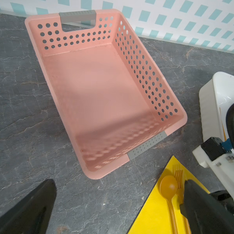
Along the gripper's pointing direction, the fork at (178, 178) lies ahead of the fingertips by 13 centimeters.
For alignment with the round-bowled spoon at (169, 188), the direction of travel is right.
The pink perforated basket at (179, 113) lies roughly 21 centimeters from the fingertips.
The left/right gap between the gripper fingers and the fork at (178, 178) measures 13 centimeters right.
